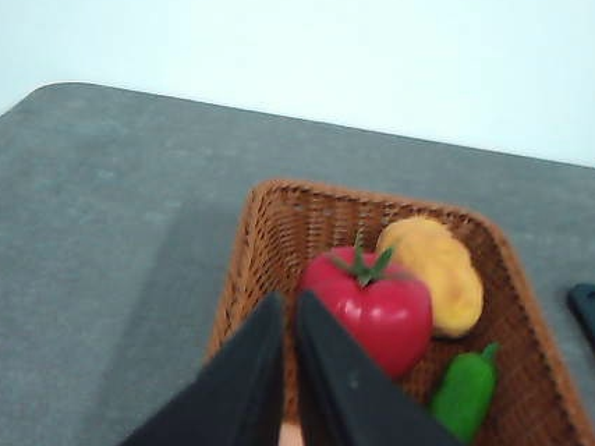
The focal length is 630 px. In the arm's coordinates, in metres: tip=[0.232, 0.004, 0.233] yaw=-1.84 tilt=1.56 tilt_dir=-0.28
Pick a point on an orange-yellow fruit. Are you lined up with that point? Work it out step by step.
Orange-yellow fruit: at (438, 271)
Where the gripper would land, going straight down: below the image
Error right in the image ≈ 0.119 m
Error up in the image ≈ 0.258 m
Image right, in the arm's axes = (cos(yaw), sin(yaw)) = (cos(-1.84), sin(-1.84)) = (-0.266, -0.964)
Image up, in the arm's axes = (-sin(yaw), cos(yaw)) = (0.964, -0.266)
Move = error right × image right + error up × image up = 0.119 × (-0.266, -0.964) + 0.258 × (0.964, -0.266) = (0.217, -0.183) m
Goal = tip + move = (0.232, 0.004) + (0.217, -0.183) = (0.449, -0.179) m
Distance to move = √(0.217² + (-0.183)²) = 0.284 m
Lined up (within 0.02 m)? 0.284 ≥ 0.02, so no
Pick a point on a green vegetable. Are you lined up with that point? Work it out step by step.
Green vegetable: at (466, 392)
Where the gripper would land, going straight down: below the image
Error right in the image ≈ 0.123 m
Error up in the image ≈ 0.179 m
Image right, in the arm's axes = (cos(yaw), sin(yaw)) = (cos(-1.84), sin(-1.84)) = (-0.266, -0.964)
Image up, in the arm's axes = (-sin(yaw), cos(yaw)) = (0.964, -0.266)
Move = error right × image right + error up × image up = 0.123 × (-0.266, -0.964) + 0.179 × (0.964, -0.266) = (0.140, -0.166) m
Goal = tip + move = (0.232, 0.004) + (0.140, -0.166) = (0.372, -0.162) m
Distance to move = √(0.140² + (-0.166)²) = 0.217 m
Lined up (within 0.02 m)? 0.217 ≥ 0.02, so no
